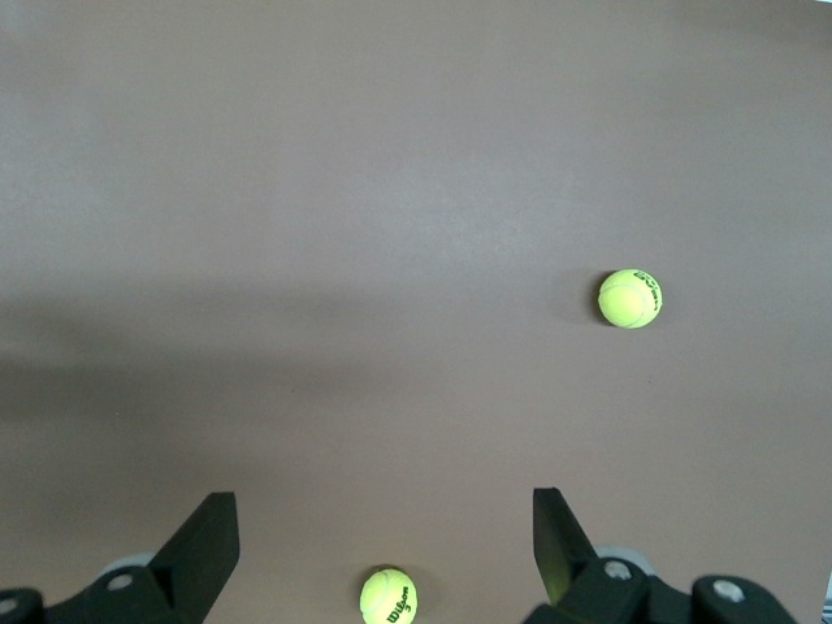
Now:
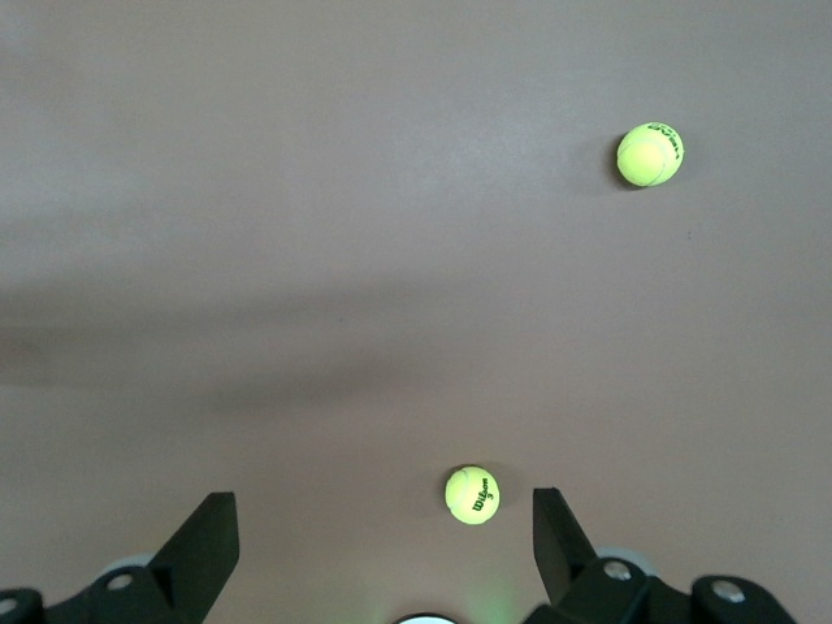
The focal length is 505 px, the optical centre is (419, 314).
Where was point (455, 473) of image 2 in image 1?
[376, 574]
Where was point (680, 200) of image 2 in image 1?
[648, 345]
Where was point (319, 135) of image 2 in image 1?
[314, 202]
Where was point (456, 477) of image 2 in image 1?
[376, 580]
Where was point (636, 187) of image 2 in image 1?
[611, 325]
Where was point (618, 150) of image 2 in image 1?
[601, 286]
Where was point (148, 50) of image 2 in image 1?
[159, 74]
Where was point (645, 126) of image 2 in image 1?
[631, 272]
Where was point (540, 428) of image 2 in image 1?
[471, 540]
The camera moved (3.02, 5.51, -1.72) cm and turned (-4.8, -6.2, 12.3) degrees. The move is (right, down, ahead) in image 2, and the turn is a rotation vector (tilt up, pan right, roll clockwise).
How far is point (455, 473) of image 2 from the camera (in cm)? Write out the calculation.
Same point in image 1: (376, 574)
Lens distortion: small
Corrected for the turn = (376, 574) rotated by (4.8, 6.2, -12.3) degrees = (481, 521)
Disparity in y = 521 - 473 = 48 px
Pixels from centre = 521 - 314 = 207 px
Depth = (focal length * move down - pixels from centre * move ahead) / disparity = (505 * 5.51 - 207 * (-1.72)) / 48 = (2782.55 - (-356.04)) / 48 = 3138.59 / 48 = 65.4 cm
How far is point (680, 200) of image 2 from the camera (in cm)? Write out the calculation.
Same point in image 1: (648, 345)
Lens distortion: small
Corrected for the turn = (648, 345) rotated by (4.8, 6.2, -12.3) degrees = (715, 245)
Disparity in y = 245 - 200 = 45 px
Pixels from centre = 245 - 314 = -69 px
Depth = (focal length * move down - pixels from centre * move ahead) / disparity = (505 * 5.51 - (-69) * (-1.72)) / 45 = (2782.55 - 118.68) / 45 = 2663.87 / 45 = 59.2 cm
